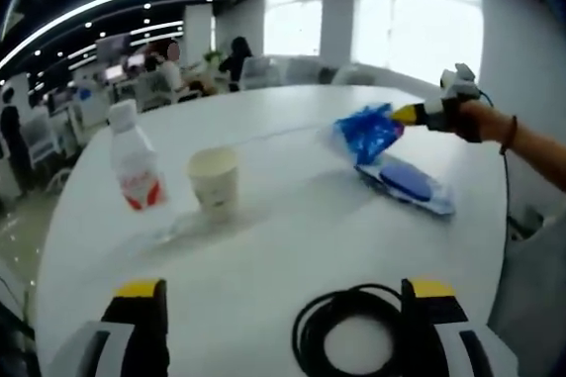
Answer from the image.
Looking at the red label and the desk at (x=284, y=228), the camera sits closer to the red label.
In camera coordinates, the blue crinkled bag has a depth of 12.1 in.
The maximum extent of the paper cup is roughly 3.4 in.
